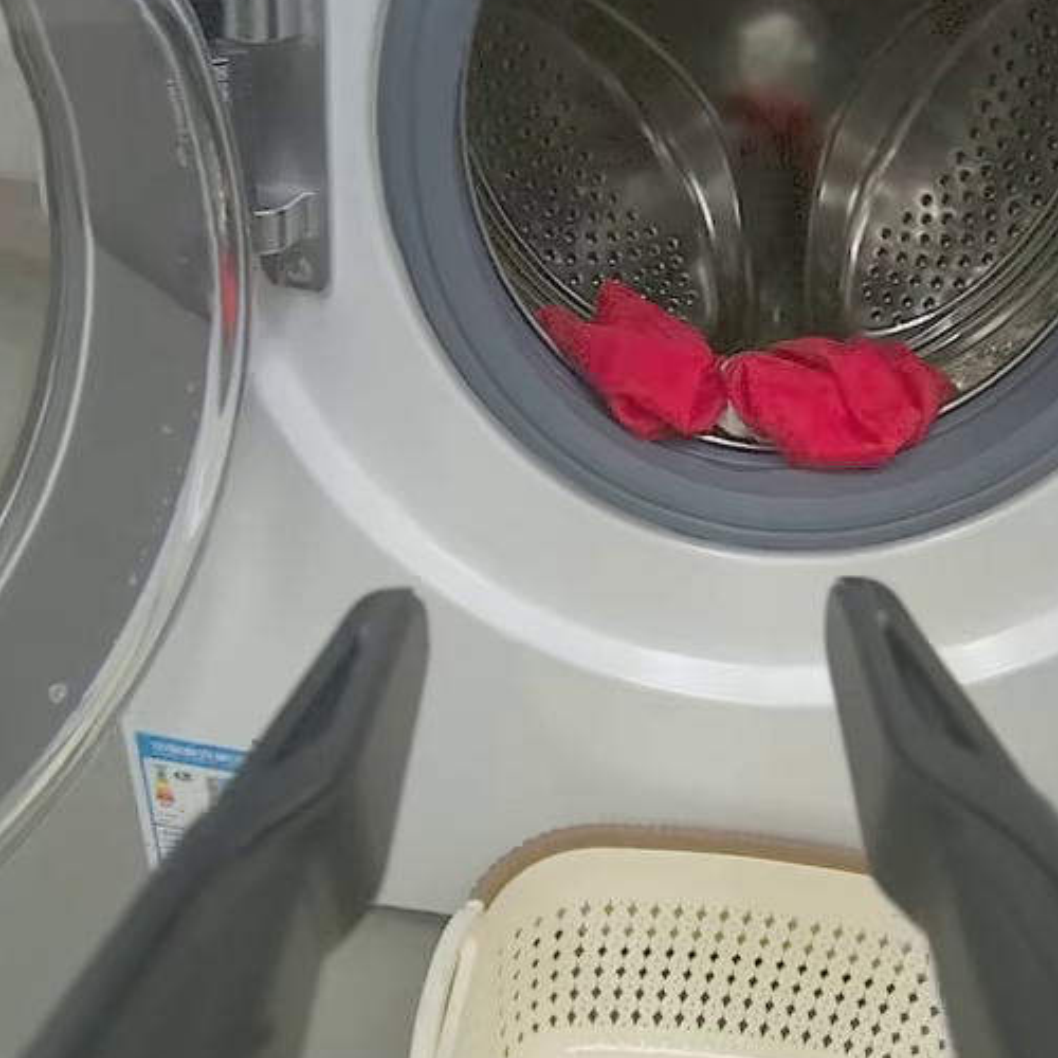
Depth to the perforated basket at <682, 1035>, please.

It's about 22.6 in away.

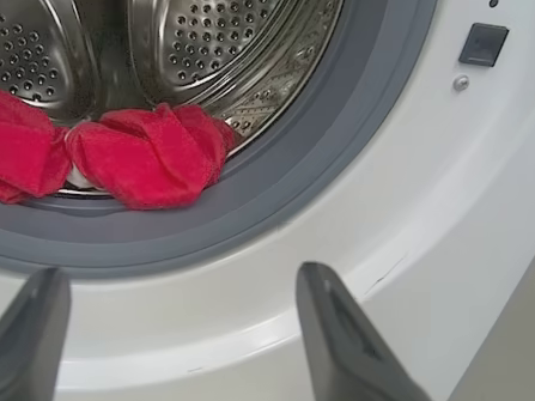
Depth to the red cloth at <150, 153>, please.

It's about 14.8 in away.

